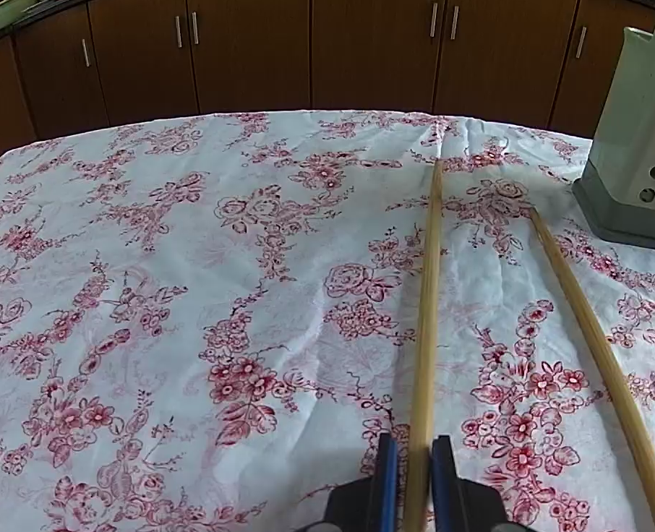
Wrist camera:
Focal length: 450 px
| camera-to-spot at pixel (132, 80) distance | 133.8 cm |
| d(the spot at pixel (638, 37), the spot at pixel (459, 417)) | 19.3 cm |
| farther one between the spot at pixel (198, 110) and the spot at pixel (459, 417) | The spot at pixel (198, 110) |
